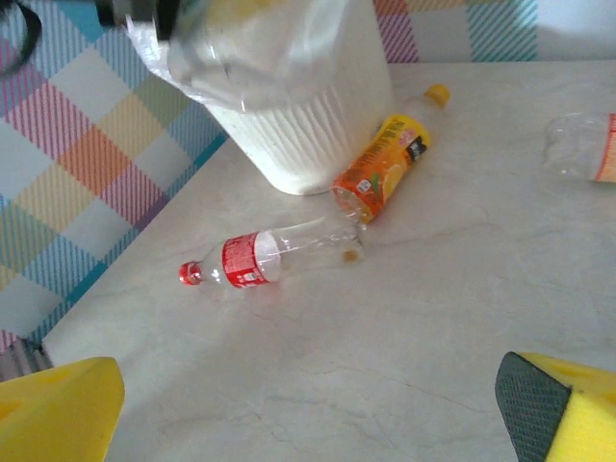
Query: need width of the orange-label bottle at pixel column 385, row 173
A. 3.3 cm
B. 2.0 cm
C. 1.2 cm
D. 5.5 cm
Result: D. 5.5 cm
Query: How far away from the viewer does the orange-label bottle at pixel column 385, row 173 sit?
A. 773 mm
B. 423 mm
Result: B. 423 mm
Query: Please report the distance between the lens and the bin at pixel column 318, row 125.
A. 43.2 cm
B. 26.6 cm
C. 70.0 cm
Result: A. 43.2 cm
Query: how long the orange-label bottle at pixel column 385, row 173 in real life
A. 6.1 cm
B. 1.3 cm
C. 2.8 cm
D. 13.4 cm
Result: D. 13.4 cm
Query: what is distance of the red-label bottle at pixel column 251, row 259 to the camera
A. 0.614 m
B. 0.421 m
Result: B. 0.421 m
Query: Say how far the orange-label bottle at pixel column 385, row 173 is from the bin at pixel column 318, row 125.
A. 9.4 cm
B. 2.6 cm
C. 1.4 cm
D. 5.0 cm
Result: A. 9.4 cm
